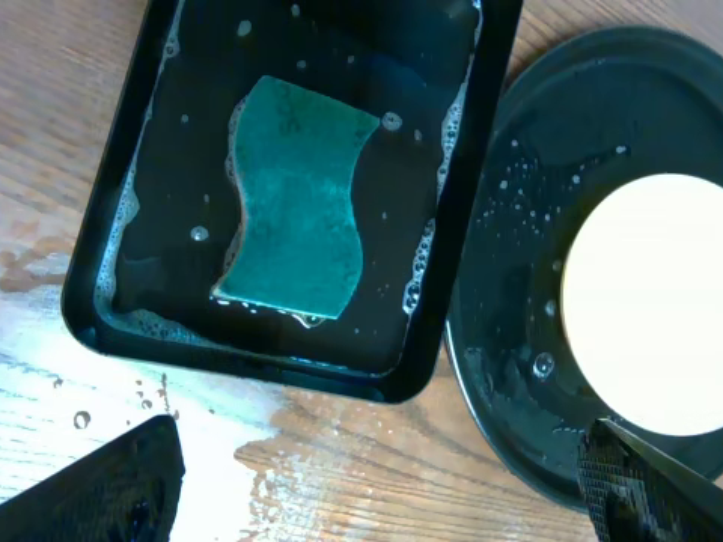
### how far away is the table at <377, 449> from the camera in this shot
31.0 cm

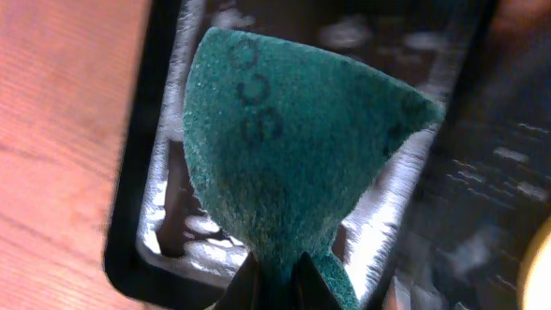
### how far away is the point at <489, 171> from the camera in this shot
19.8 cm

